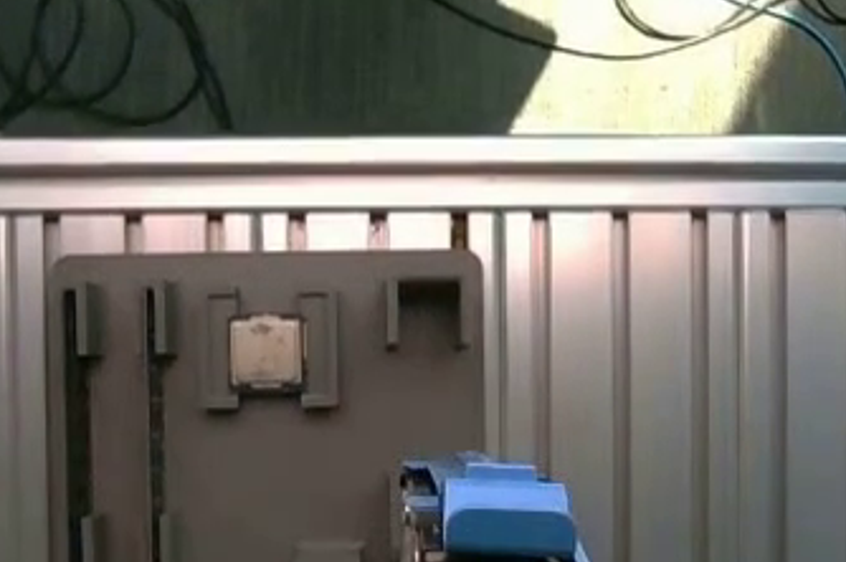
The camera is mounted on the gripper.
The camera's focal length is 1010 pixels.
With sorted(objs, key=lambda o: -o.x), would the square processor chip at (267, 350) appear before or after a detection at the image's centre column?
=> after
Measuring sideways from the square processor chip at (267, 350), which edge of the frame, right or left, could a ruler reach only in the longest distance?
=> right
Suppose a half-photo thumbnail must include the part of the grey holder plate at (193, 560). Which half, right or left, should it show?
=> left
